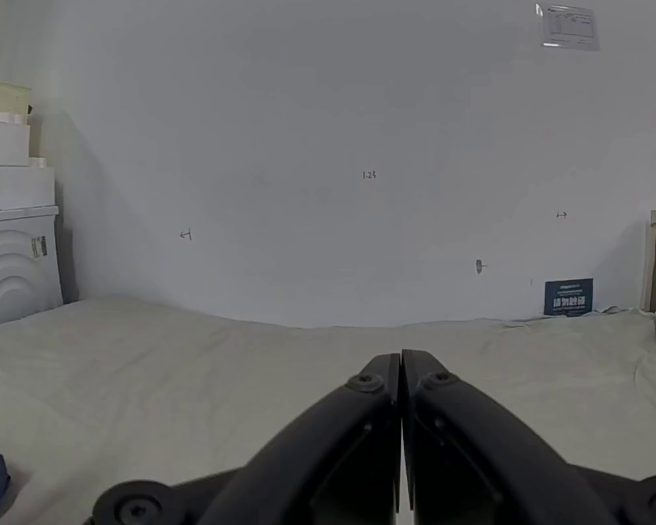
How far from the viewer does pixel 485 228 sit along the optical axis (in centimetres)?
106.5

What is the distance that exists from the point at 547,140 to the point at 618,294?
1.936 feet

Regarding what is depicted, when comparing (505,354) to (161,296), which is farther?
(161,296)

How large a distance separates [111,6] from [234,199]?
1.06 meters

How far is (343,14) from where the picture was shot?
1.02 metres

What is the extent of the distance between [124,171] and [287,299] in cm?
78.8

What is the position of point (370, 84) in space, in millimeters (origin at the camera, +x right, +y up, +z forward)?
(116, 542, 1054)

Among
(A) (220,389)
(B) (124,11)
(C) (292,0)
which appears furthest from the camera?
(B) (124,11)

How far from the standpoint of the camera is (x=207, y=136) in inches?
47.16

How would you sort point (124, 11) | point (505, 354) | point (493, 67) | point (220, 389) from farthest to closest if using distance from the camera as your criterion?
point (124, 11)
point (493, 67)
point (505, 354)
point (220, 389)

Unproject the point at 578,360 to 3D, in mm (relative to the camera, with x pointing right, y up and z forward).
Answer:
(555, -252, 721)

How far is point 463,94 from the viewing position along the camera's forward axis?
99.9cm

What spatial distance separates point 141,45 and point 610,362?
1807 mm

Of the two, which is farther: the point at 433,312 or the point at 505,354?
the point at 433,312

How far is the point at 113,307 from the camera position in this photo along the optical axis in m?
1.23

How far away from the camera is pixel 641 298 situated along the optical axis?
95.5 cm

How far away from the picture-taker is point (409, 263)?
1.13 metres

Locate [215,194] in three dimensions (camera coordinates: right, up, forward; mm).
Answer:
(-382, 214, 1226)

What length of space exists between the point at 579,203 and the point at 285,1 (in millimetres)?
1190

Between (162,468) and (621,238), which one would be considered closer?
(162,468)

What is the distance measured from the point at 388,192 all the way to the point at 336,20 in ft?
1.93

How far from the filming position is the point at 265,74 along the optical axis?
43.97 inches

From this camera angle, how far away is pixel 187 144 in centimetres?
121.9
